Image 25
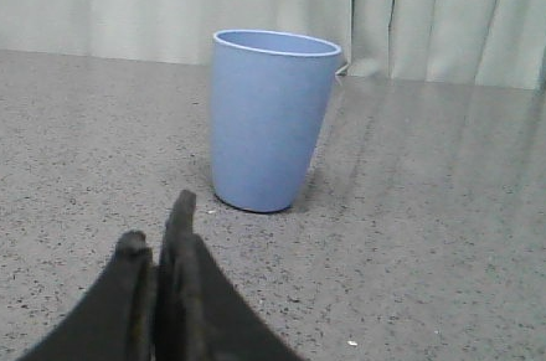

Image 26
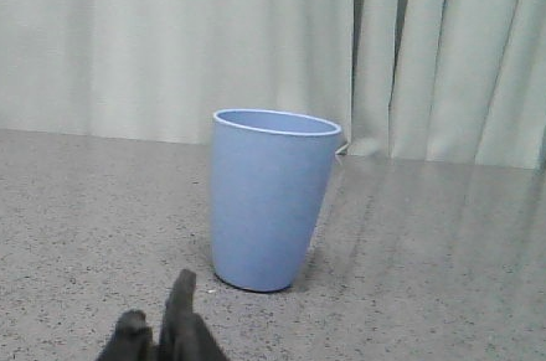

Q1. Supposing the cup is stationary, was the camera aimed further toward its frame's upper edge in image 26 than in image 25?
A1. yes

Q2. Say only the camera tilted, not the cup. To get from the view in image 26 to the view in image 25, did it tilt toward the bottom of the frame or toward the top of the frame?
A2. toward the bottom of the frame

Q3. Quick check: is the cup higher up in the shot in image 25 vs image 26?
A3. yes

